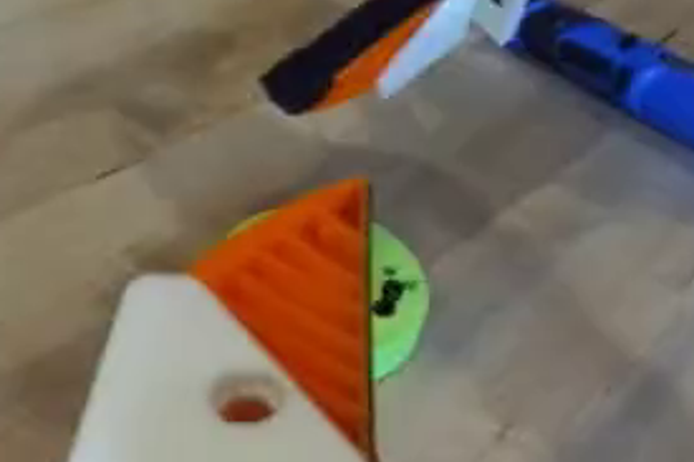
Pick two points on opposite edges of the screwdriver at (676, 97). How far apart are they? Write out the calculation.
True size ≈ 4.3 cm
Edge pixels: (660, 131), (693, 63)
Apparent size = √((693 - 660)² + (131 - 63)²) = 76 px
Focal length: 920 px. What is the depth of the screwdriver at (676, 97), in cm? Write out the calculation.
Depth = focal length · true size / apparent size = 920 · 4.3 / 76 = 52.1 cm
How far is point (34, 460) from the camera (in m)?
0.308
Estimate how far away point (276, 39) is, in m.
0.552
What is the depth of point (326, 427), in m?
0.101
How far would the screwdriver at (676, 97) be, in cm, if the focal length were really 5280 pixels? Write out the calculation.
Depth = focal length · true size / apparent size = 5280 · 4.3 / 76 = 298.7 cm
